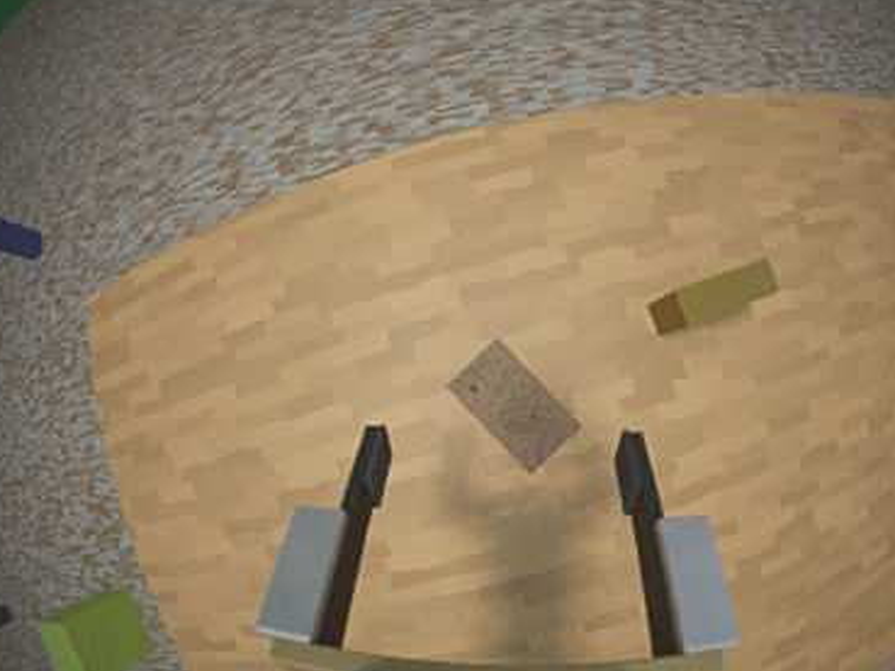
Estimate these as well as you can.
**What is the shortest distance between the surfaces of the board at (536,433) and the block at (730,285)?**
3.4 inches

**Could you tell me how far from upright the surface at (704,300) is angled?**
90 degrees

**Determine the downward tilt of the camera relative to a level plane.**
81 degrees

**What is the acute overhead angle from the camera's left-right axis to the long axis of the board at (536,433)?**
47 degrees

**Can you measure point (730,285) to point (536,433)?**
6.3 inches

